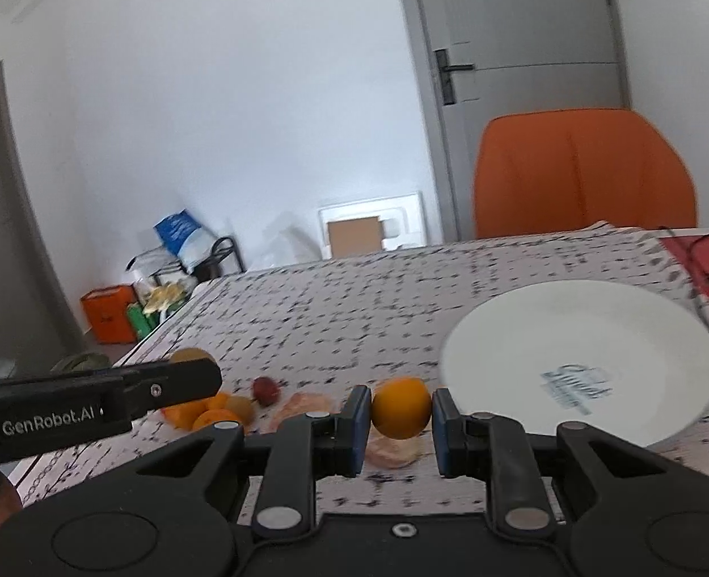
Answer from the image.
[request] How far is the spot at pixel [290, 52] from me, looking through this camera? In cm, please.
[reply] Somewhere near 162.8 centimeters.
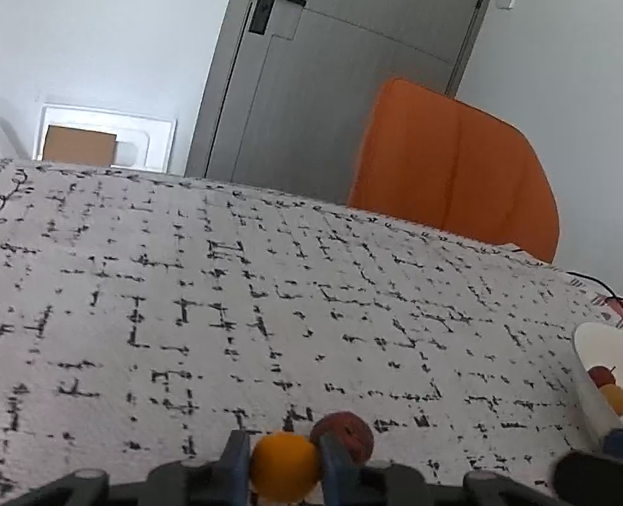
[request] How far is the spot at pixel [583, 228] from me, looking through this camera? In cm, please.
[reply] Somewhere near 112.9 centimeters.
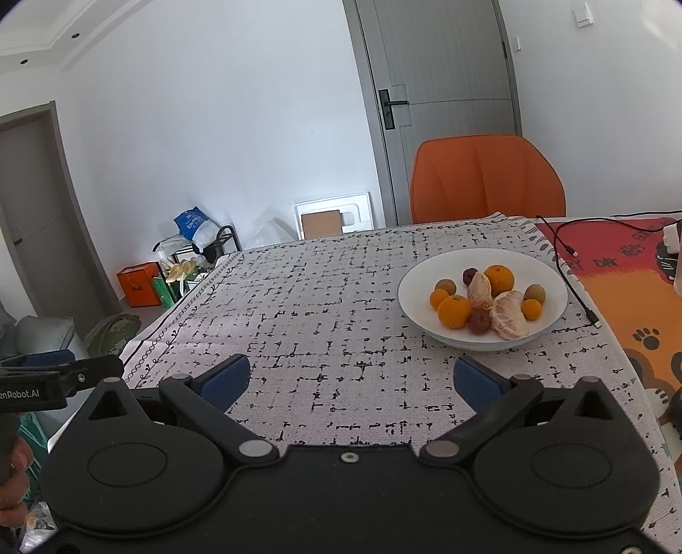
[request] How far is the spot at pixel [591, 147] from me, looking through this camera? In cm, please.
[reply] Somewhere near 87.2 centimeters.
